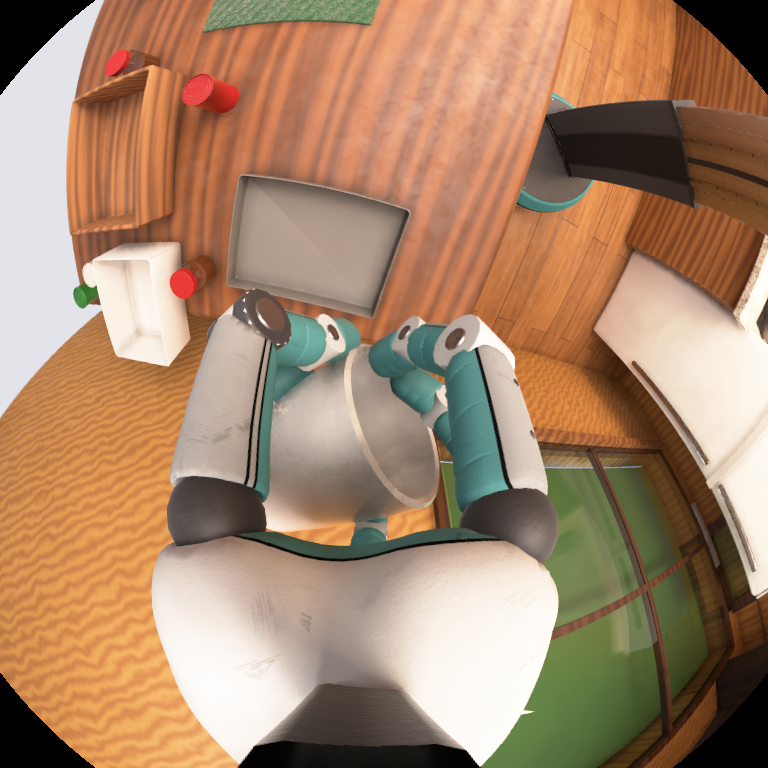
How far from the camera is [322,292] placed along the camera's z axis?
65.2 centimetres

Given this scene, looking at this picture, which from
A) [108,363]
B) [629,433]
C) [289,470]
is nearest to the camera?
[289,470]

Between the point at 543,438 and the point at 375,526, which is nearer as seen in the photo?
the point at 375,526

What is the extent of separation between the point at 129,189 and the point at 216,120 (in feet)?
0.954

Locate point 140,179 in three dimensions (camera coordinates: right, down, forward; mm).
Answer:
(-478, -401, 319)

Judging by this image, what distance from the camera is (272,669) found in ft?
0.075

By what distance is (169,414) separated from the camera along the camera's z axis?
766mm

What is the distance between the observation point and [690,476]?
1084mm

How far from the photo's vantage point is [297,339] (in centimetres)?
8.1

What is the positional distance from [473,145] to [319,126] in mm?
314

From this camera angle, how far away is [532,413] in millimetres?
1231

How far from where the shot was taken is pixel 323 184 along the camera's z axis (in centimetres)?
49.1

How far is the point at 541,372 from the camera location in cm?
156.9

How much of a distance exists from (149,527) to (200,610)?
2.660 ft

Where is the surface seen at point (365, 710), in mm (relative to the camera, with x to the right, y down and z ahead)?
(-1, 26, 12)

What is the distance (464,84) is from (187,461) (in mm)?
708

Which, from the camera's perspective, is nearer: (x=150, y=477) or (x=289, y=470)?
(x=289, y=470)

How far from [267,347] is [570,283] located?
6.118 ft

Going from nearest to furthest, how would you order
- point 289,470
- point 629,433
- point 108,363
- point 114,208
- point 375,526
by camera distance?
point 289,470 → point 375,526 → point 114,208 → point 108,363 → point 629,433

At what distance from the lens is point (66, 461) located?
487mm

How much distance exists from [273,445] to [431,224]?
0.594 metres

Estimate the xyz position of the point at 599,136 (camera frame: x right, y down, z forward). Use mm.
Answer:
(702, -806, 499)

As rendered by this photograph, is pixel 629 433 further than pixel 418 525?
Yes
